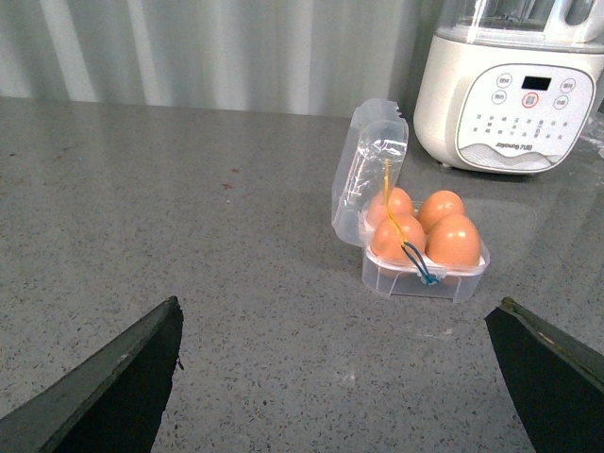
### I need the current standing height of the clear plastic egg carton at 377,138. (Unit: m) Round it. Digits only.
0.14

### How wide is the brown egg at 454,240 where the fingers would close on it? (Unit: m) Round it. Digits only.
0.04

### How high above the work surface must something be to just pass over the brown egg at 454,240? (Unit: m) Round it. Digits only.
0.06

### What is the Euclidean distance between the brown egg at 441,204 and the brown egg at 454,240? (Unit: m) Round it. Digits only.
0.05

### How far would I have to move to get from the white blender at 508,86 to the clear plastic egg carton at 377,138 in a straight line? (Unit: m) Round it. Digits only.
0.29

